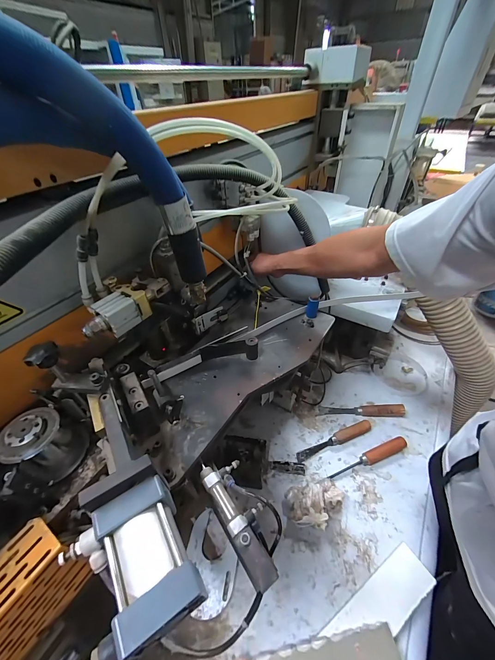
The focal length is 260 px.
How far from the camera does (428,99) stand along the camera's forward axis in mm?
998

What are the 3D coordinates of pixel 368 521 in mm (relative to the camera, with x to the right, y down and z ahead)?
(273, 431, 590)

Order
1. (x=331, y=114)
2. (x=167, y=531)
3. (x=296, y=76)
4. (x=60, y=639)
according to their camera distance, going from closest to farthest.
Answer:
(x=167, y=531)
(x=60, y=639)
(x=296, y=76)
(x=331, y=114)

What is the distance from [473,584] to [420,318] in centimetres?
92.9

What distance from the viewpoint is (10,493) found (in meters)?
0.309

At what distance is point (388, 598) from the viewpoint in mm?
495

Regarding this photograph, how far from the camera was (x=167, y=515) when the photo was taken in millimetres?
298

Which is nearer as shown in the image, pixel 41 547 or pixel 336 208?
pixel 41 547

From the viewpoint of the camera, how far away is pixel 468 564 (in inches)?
14.97

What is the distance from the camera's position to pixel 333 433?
2.417 feet

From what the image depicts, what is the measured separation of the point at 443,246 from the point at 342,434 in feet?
1.805

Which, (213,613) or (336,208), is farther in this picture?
(336,208)

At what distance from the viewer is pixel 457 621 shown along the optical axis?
1.371 feet

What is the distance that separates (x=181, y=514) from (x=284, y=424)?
0.338m

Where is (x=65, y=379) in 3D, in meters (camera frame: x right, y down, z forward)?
(-0.254, 0.069, 0.366)

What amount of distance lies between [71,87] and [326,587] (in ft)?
2.722

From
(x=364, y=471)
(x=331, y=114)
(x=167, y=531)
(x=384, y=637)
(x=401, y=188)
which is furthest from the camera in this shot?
(x=401, y=188)

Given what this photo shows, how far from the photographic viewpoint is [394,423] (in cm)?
75.0

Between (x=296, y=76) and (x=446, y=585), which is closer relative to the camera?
(x=446, y=585)

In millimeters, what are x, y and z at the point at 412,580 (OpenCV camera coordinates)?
(322, 490, 513)

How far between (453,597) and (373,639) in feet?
0.511

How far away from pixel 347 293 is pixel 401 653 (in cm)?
73.4

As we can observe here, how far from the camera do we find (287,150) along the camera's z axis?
80.8cm
